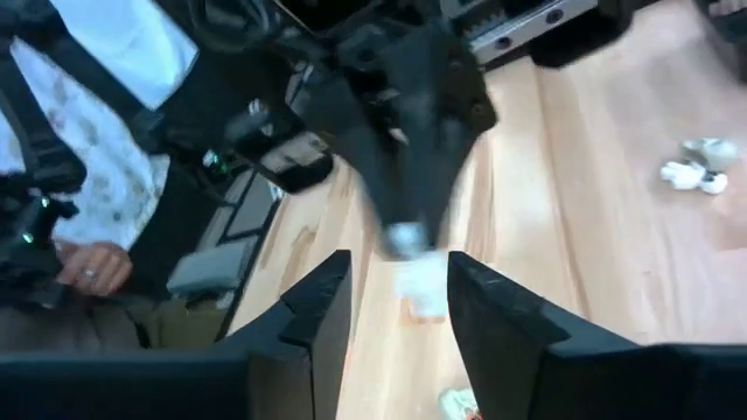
how far ahead of the gripper tips is the beige-grey plastic skull along its axis
A) 15.3 cm
B) 10.5 cm
-> A) 15.3 cm
By how much, and which way, is the beige-grey plastic skull off to the side of the gripper?
A) 21.9 cm right
B) 21.9 cm left
-> A) 21.9 cm right
